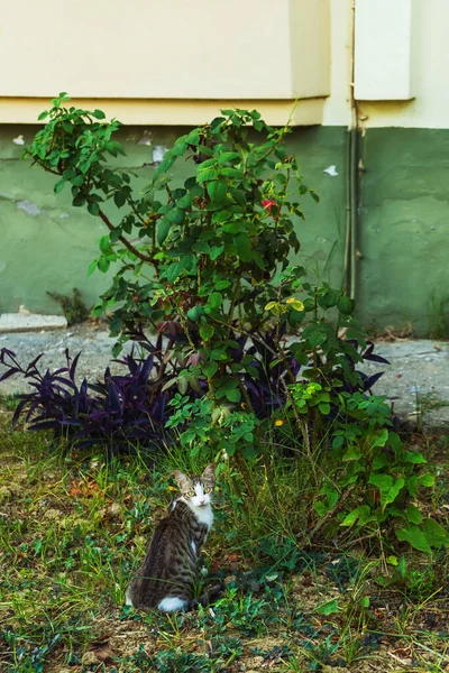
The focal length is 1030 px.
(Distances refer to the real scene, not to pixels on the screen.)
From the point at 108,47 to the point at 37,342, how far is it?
1.71 m

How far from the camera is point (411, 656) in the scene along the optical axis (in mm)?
3141

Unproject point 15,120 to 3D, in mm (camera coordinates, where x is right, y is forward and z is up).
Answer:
(-1198, 5883, 1237)

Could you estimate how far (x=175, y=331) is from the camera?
13.6 feet

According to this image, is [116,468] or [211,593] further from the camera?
[116,468]

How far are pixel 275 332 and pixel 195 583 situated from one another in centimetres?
111

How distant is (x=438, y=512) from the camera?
394 centimetres

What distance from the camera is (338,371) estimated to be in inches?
153

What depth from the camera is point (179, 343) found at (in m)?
4.01

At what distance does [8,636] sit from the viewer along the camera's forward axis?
10.7 feet

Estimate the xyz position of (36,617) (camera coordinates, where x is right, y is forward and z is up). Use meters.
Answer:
(-0.62, 3.41, -0.93)

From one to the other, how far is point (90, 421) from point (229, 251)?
1288 mm

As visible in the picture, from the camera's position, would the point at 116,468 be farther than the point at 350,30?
No

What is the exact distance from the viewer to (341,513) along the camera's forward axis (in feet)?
11.8

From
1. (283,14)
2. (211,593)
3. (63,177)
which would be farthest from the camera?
(283,14)

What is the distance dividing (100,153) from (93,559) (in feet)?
5.04

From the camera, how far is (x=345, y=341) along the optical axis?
395 centimetres

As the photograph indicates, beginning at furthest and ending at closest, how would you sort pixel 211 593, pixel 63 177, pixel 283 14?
1. pixel 283 14
2. pixel 63 177
3. pixel 211 593

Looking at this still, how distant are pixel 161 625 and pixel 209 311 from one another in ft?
3.42

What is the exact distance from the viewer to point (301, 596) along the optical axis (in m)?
3.48

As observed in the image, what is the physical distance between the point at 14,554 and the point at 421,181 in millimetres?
3139

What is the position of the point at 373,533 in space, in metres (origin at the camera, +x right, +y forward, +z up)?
(0.52, 3.56, -0.68)

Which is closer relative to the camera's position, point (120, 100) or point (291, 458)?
point (291, 458)
